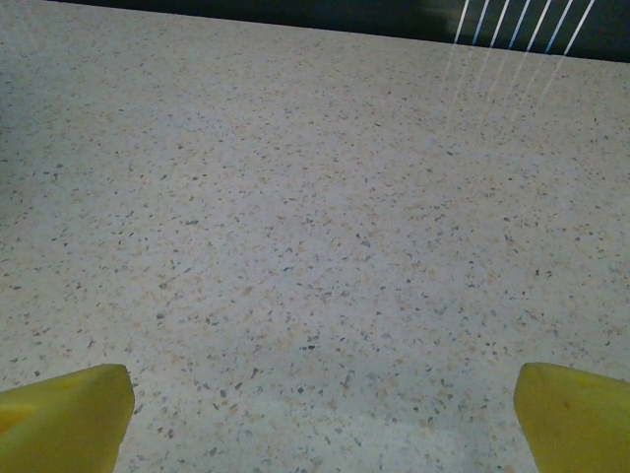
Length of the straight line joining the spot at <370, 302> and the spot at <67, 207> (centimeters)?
18.8 centimeters
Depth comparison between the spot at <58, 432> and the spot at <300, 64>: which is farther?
The spot at <300, 64>
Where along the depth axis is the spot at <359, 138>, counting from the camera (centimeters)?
28.3 centimeters
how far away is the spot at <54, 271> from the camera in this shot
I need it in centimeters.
20.1 centimeters
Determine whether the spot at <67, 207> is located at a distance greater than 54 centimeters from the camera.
No
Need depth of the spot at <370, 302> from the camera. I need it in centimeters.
19.6 centimeters
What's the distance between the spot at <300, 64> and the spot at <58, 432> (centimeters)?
34.4 centimeters
